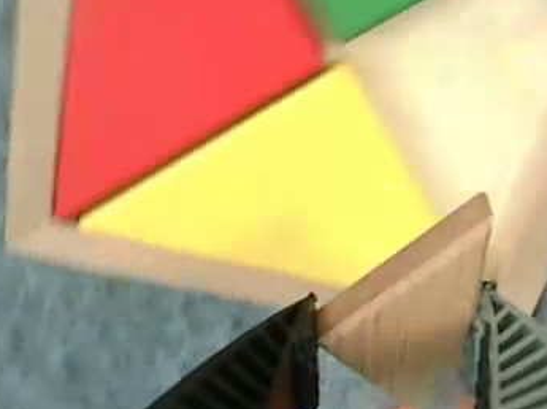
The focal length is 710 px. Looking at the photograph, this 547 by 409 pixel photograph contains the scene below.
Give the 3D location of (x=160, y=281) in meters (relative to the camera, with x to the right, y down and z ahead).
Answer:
(-0.027, 0.019, 0.177)

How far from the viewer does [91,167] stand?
6.14 inches

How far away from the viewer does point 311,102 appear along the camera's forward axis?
0.473ft

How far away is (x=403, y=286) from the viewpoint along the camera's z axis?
116mm

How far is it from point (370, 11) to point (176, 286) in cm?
8.2

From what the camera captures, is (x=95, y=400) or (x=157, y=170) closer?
(x=157, y=170)

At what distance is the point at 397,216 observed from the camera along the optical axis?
0.154 m

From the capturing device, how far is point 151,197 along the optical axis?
6.24 inches

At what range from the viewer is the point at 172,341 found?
0.603ft

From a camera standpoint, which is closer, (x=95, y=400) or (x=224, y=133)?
(x=224, y=133)

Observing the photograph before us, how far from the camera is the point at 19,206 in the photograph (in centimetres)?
16.1

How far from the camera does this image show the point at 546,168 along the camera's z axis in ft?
0.487

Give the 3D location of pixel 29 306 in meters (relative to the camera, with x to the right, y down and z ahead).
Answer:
(-0.059, 0.025, 0.182)

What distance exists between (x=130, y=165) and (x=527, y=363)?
9.2cm

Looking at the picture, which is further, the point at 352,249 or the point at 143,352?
the point at 143,352

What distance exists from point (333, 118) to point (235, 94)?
20 mm

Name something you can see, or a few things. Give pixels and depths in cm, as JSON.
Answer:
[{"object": "plain wood-coloured triangle", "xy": [406, 287], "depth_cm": 11.6}]
